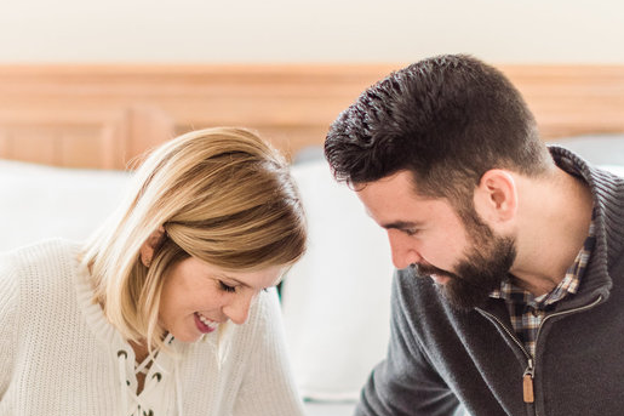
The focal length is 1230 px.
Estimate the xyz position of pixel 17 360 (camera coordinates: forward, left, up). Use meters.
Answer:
(1.47, 0.36, -0.18)

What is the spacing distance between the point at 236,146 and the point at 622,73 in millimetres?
1355

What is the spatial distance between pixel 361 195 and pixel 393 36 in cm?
132

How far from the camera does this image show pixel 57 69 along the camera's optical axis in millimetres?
2577

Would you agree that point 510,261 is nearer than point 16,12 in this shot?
Yes

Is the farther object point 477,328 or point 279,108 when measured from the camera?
point 279,108

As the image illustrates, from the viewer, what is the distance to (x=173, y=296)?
1.49 meters

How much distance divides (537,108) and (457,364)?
1162 mm

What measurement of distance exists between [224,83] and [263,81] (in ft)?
0.27

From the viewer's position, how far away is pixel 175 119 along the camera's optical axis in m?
2.65

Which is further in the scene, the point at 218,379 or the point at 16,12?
the point at 16,12

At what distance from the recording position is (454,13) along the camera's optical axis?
2.71 m

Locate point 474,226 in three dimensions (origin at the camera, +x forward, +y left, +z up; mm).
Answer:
(1414, -183, -21)

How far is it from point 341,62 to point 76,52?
0.58 m

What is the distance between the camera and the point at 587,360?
144 centimetres

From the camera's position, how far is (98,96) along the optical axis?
8.58 ft

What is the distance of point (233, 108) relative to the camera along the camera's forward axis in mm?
2633

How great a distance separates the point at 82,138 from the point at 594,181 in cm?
143

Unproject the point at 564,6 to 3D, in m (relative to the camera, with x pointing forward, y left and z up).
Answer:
(2.71, -0.53, 0.43)

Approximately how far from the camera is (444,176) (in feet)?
4.59

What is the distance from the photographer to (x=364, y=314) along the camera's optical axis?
2.31m
